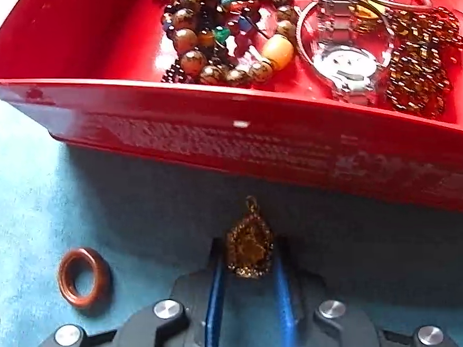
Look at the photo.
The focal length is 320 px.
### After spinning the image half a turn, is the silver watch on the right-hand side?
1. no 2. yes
1

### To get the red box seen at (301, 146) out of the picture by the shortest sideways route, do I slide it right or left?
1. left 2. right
2

